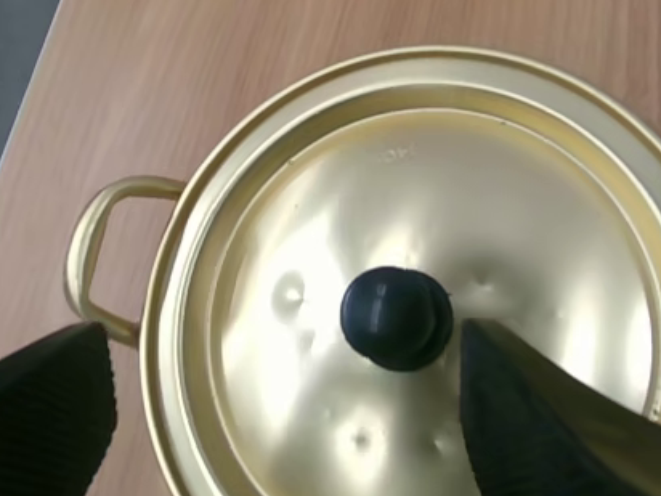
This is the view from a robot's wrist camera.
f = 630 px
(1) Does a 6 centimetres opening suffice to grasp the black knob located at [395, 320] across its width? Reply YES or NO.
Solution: YES.
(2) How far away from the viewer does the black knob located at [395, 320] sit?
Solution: 148 millimetres.
